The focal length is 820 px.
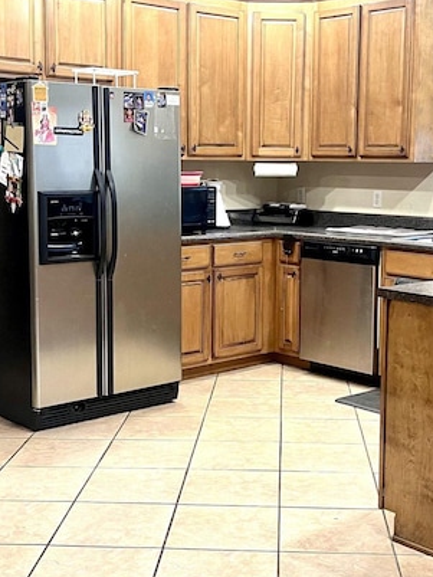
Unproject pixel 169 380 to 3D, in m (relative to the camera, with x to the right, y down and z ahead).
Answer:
(-0.27, 0.52, 4.76)

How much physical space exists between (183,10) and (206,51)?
302mm

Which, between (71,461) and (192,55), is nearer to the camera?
(71,461)

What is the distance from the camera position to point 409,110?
5.01 m

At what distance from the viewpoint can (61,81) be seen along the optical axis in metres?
4.61

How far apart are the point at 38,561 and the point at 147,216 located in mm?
2126

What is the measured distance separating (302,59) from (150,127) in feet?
5.09

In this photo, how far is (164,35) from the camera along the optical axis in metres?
5.10

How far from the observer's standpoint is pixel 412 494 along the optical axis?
2.97m

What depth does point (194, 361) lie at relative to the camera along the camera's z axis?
17.1 feet

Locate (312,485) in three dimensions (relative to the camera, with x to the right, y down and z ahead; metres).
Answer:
(0.41, 0.84, 3.55)

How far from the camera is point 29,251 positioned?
4.13m

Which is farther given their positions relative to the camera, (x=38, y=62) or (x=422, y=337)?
(x=38, y=62)

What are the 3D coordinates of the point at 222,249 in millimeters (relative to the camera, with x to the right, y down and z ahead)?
(38, -249, 5216)

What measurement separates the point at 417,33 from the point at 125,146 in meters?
1.96

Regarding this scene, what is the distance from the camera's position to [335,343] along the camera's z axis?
5.18 metres

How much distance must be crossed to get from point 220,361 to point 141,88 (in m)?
1.80

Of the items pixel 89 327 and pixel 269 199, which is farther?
pixel 269 199

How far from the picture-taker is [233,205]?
6.12 metres

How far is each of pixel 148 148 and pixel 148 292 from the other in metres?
0.80

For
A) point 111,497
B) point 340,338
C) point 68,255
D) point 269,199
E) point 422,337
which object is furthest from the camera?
point 269,199

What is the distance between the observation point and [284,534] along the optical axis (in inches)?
122

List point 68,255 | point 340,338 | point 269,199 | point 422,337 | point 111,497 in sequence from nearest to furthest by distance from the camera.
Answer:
point 422,337 → point 111,497 → point 68,255 → point 340,338 → point 269,199
